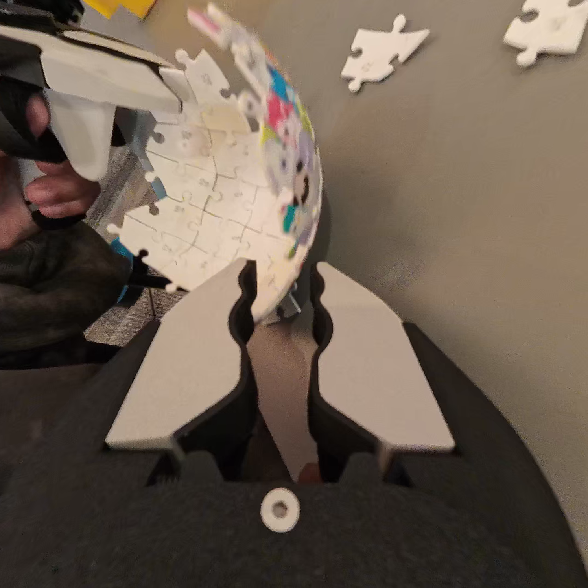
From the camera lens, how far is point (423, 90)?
0.470 ft

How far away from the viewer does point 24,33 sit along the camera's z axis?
5.43 inches

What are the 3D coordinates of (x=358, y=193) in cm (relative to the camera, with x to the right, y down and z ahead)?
(3.1, -5.0, 15.6)

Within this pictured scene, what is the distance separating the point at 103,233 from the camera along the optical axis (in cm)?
191.9

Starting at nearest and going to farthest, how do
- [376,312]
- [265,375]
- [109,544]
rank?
[109,544]
[376,312]
[265,375]

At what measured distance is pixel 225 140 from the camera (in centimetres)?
16.0

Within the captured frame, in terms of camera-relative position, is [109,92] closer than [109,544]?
No

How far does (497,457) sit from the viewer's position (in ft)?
0.20

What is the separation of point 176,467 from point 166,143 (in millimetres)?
164

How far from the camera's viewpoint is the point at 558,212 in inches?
4.36

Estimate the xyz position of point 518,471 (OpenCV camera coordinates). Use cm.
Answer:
(4.1, 3.3, 6.0)

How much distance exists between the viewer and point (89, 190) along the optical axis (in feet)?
0.70

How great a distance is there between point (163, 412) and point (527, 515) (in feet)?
0.23

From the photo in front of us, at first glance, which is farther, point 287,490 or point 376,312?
point 376,312

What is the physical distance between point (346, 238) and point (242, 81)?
150 millimetres

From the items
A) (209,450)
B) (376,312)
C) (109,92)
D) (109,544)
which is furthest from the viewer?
(109,92)

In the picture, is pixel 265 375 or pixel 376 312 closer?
pixel 376 312

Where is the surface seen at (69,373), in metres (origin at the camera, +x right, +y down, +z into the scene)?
(-0.182, 0.064, 0.250)

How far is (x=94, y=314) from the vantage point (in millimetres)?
274

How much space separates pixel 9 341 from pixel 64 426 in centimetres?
24.0

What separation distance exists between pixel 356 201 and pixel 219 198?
0.07m

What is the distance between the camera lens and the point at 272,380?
17.5cm

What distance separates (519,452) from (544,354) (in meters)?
0.06
